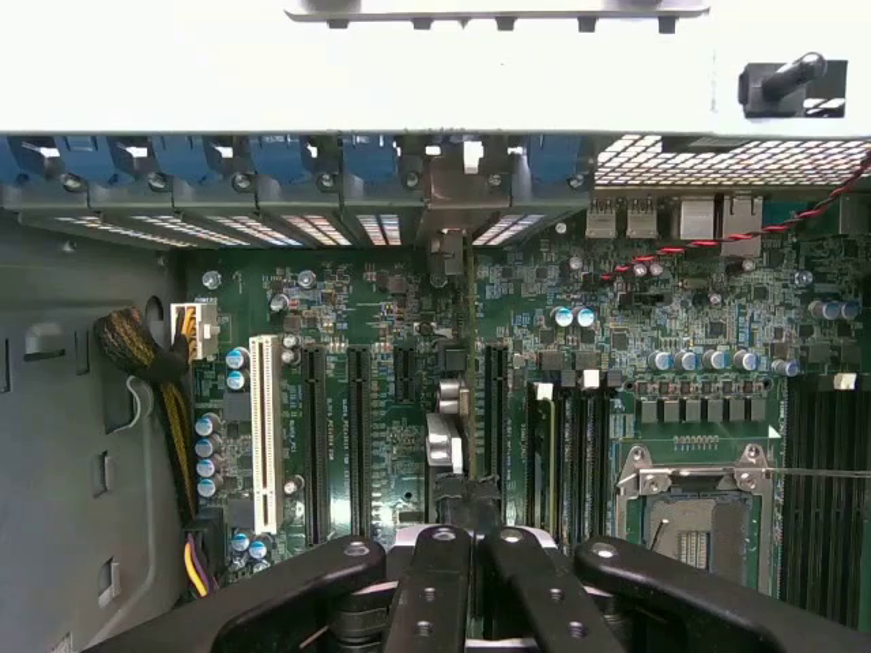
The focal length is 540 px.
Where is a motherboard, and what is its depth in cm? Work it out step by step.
Location: (615, 395)
Endpoints: (193, 387), (852, 431)
Size in the image = sqrt((852 - 193)**2 + (431 - 387)**2) = 660 px
Real size ~ 30.7 cm
Depth = focal length * real size / size in the image = 540 * 30.7 / 660 = 25.1 cm
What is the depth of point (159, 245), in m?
0.20
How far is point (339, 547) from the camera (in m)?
0.10
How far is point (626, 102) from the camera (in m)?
0.09
